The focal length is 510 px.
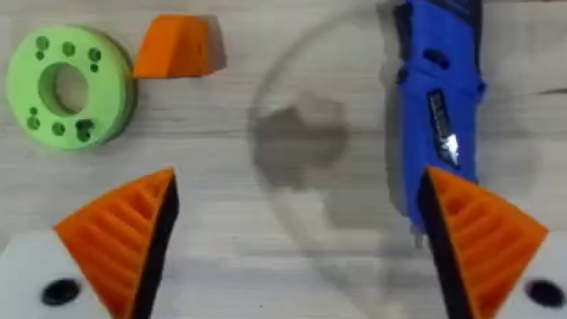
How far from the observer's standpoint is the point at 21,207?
404mm

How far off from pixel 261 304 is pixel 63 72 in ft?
0.754

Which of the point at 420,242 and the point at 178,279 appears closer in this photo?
the point at 420,242

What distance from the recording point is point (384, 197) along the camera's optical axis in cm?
36.8

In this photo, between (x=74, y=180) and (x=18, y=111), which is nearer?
(x=18, y=111)

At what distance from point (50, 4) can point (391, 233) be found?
0.300 meters

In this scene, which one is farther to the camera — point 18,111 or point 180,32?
point 18,111

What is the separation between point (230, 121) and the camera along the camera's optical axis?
37.1 cm

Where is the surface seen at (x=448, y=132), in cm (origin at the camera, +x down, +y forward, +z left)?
(-1.7, 31.1, -10.2)

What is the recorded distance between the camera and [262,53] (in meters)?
0.359

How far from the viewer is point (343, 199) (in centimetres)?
37.2

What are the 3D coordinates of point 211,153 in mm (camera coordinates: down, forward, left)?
(-5, 377, 53)

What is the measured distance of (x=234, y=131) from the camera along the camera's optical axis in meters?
0.372

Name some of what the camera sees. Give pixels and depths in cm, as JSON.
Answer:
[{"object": "screwdriver", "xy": [438, 53], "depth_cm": 30.8}]

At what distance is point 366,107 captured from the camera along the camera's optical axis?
35.8 centimetres

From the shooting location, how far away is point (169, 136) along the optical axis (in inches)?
14.91

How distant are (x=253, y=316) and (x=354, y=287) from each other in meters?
0.083

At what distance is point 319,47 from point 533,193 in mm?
182
